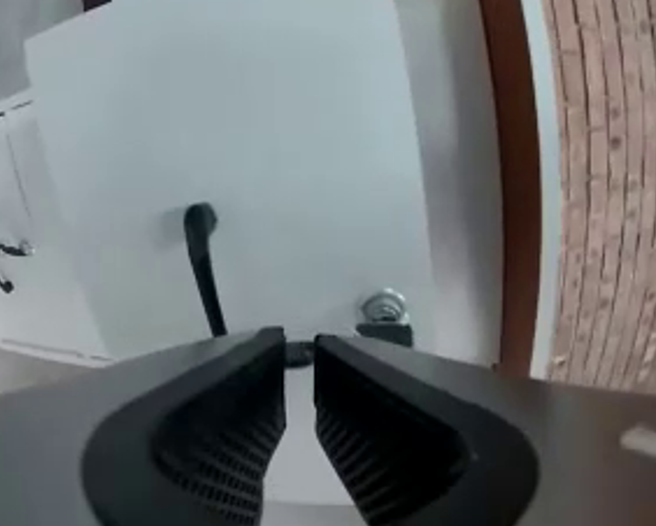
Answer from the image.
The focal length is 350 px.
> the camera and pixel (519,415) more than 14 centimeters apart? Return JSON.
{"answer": false}
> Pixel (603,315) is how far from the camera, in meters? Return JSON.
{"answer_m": 0.838}
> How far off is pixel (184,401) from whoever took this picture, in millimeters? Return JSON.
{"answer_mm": 71}
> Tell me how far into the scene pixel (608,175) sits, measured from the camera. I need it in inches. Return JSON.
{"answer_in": 26.6}
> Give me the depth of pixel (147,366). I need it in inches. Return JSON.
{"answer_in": 3.2}
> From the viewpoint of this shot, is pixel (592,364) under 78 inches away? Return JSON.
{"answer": true}
